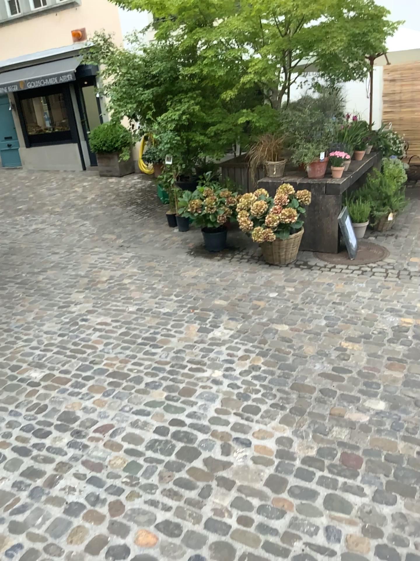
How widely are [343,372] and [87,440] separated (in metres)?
1.49

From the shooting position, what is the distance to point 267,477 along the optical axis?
2.03 m

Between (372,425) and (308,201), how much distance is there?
2.97 metres

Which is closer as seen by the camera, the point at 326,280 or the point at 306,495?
the point at 306,495

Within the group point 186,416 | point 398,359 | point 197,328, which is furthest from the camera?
point 197,328

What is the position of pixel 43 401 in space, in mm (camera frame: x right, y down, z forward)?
(-961, 735, 2715)

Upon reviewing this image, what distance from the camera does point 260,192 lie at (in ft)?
15.5

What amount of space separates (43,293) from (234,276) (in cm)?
181

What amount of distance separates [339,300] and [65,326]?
2188 millimetres

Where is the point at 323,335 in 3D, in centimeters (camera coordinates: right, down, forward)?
(79, 42, 322)

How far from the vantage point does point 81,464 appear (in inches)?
86.3

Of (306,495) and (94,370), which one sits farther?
(94,370)

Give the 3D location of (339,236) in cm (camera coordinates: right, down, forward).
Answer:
(136, -39, 489)

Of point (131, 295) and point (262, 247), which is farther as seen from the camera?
point (262, 247)

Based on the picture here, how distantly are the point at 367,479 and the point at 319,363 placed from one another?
3.11 feet

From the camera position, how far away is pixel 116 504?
6.41 feet

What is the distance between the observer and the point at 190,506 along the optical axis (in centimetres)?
191

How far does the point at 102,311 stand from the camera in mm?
3887

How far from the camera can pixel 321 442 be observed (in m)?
2.22

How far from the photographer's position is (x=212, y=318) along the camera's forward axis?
3617mm

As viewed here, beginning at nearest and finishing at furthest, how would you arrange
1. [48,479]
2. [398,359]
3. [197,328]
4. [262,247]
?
[48,479], [398,359], [197,328], [262,247]

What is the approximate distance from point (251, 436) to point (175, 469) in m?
0.41

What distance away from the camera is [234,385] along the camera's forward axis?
2.72 metres
